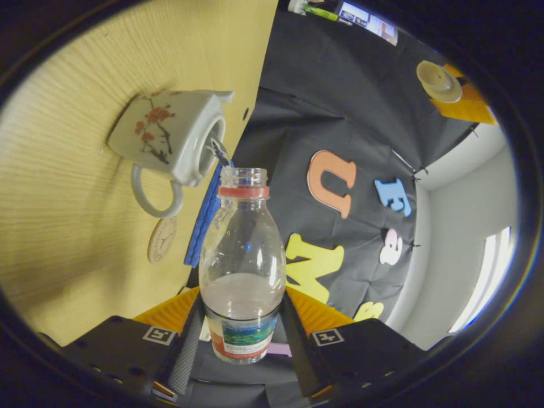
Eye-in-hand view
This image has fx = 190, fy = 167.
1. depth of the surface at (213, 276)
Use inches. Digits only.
4.0
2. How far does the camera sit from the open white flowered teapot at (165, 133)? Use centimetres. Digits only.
6.9
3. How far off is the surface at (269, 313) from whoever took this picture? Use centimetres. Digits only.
10.4
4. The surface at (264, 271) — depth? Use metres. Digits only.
0.103
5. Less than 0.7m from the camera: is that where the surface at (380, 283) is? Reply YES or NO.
NO
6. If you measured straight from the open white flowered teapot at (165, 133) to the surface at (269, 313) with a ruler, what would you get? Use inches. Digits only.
5.4
